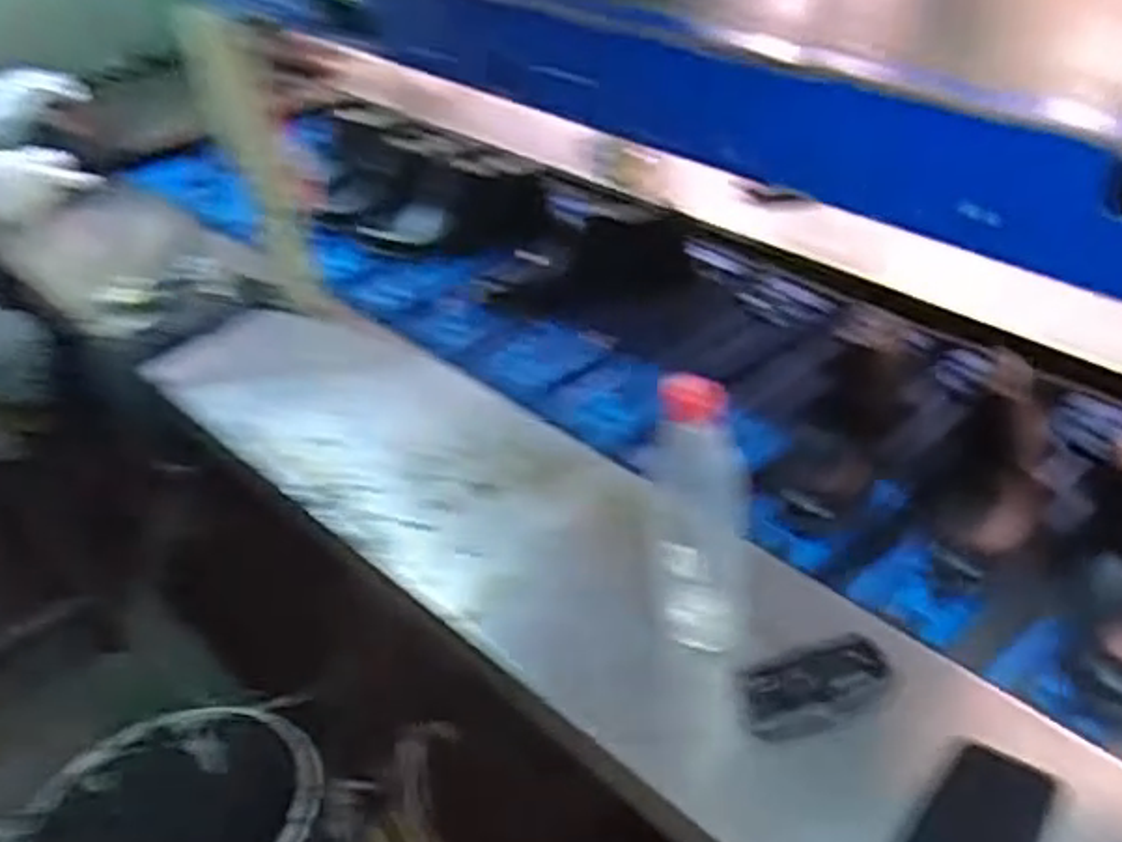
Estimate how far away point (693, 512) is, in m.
0.742
